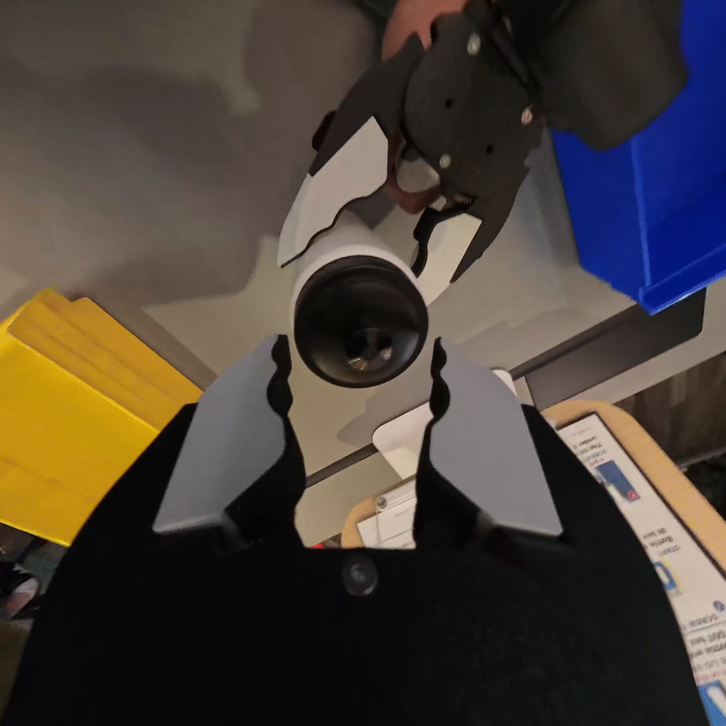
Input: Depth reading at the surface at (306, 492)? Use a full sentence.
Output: The surface at (306, 492) lies at roughly 52.1 centimetres from the camera.
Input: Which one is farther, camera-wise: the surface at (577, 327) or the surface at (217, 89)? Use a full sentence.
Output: Given the surface at (577, 327) and the surface at (217, 89), the farther one from the lens is the surface at (577, 327).
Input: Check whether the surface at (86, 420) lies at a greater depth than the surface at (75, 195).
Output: yes
